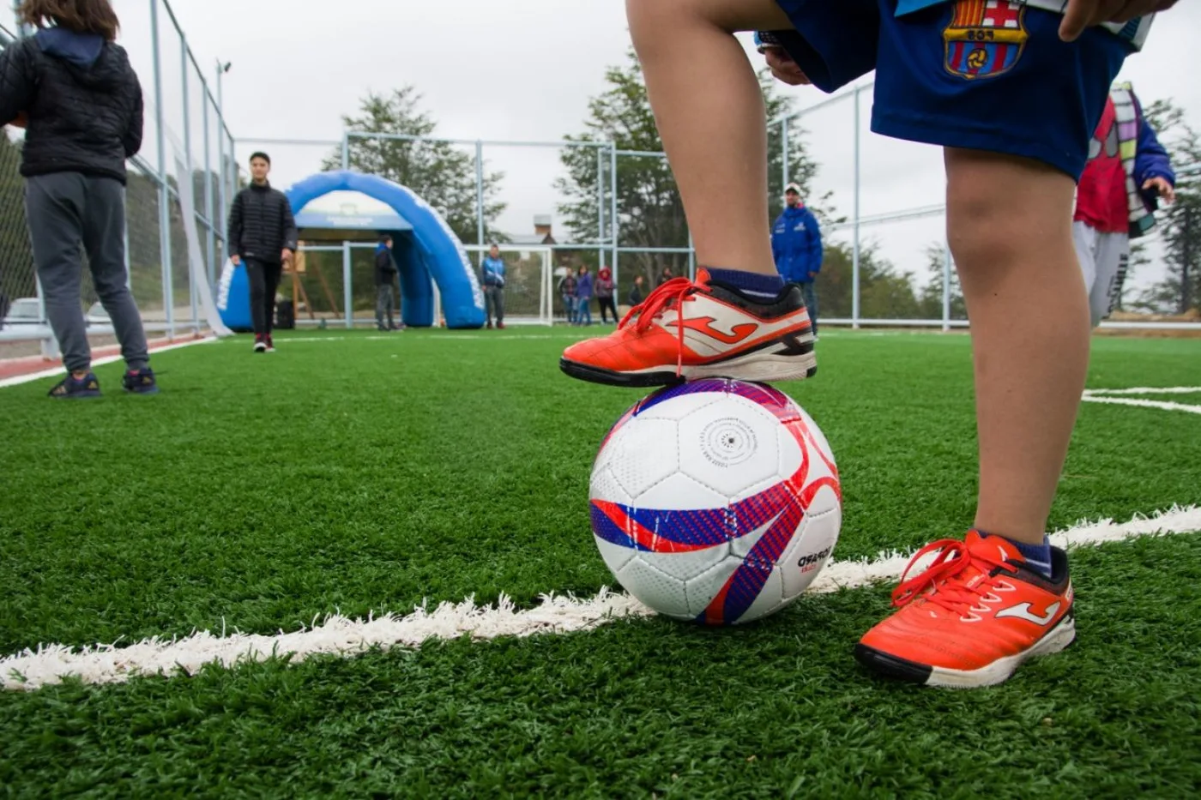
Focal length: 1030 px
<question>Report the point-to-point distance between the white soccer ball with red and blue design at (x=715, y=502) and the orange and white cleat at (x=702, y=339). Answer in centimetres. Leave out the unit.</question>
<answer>15</answer>
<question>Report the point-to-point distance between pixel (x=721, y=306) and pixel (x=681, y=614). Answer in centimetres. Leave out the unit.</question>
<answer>27</answer>
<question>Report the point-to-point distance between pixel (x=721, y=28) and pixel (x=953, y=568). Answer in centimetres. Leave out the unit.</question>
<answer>50</answer>
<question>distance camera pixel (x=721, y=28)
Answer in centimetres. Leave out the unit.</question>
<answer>89</answer>
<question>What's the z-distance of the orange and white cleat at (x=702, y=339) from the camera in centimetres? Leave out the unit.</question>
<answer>91</answer>
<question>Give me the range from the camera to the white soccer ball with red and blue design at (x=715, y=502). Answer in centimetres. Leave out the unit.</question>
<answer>85</answer>
